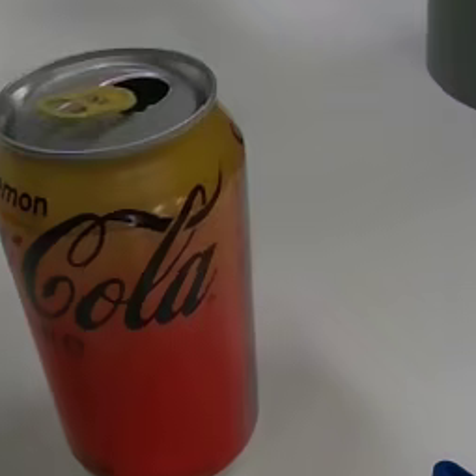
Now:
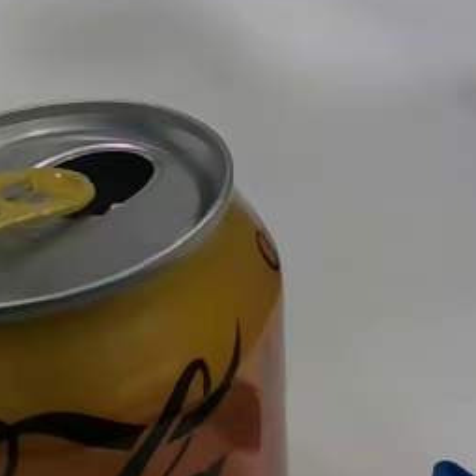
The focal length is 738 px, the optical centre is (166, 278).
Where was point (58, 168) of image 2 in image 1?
[114, 86]
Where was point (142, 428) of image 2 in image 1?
[170, 220]
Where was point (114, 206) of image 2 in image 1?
[149, 106]
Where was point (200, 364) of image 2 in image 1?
[200, 187]
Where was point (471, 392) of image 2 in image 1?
[392, 266]
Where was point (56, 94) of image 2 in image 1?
[59, 48]
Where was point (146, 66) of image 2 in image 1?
[136, 23]
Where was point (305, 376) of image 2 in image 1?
[270, 258]
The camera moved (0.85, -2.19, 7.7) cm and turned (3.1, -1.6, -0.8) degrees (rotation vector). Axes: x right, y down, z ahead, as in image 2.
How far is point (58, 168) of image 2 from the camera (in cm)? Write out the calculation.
In image 1: (114, 86)
Lens distortion: small
Corrected for the turn = (114, 86) rotated by (-3.1, 1.6, 0.8) degrees = (138, 128)
Shift in x = 138 - 58 = 80 px
Pixels from centre = 138 - 166 = -28 px
Depth = (focal length * move right - pixels from centre * move ahead) / shift = (738 * 0.85 - (-28) * 7.7) / 80 = (627.3 - (-215.6)) / 80 = 842.9 / 80 = 10.5 cm
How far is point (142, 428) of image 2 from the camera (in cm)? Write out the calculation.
In image 1: (170, 220)
Lens distortion: small
Corrected for the turn = (170, 220) rotated by (-3.1, 1.6, 0.8) degrees = (191, 260)
Shift in y = 260 - 428 = -168 px
Pixels from centre = 260 - 278 = -18 px
Depth = (focal length * move down - pixels from centre * move ahead) / shift = (738 * (-2.19) - (-18) * 7.7) / (-168) = (-1616.22 - (-138.6)) / (-168) = -1477.62 / (-168) = 8.8 cm
